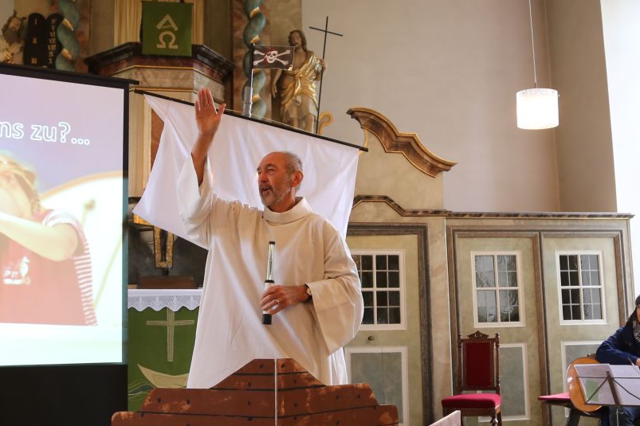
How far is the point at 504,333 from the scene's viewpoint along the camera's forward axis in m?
9.27

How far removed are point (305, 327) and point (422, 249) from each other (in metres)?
5.41

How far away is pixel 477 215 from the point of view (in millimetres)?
9279

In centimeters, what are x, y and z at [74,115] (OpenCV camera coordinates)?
(-135, -53, 466)

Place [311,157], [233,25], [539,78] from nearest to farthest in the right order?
[311,157]
[233,25]
[539,78]

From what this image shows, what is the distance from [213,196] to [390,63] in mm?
7390

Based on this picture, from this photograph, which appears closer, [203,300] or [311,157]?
[203,300]

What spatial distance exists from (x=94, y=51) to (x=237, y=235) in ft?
19.8

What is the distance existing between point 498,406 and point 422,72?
15.6 ft

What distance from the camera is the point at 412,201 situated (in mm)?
9117

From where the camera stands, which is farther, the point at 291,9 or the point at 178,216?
the point at 291,9

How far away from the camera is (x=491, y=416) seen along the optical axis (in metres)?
7.80

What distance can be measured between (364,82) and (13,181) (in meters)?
6.84

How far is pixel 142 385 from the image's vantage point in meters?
6.89

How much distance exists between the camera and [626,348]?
6.28 metres

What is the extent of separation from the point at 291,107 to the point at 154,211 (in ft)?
16.8

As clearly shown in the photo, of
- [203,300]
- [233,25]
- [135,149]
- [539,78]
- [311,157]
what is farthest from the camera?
[539,78]

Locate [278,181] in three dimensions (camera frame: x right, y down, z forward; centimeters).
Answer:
(-19, -14, 380)

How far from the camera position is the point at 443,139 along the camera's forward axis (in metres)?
11.0

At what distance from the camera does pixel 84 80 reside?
4.68 metres

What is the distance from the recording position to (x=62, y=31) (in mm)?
8728

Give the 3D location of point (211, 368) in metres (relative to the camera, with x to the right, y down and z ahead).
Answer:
(-0.47, 0.67, 3.73)

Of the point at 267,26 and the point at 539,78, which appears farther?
the point at 539,78
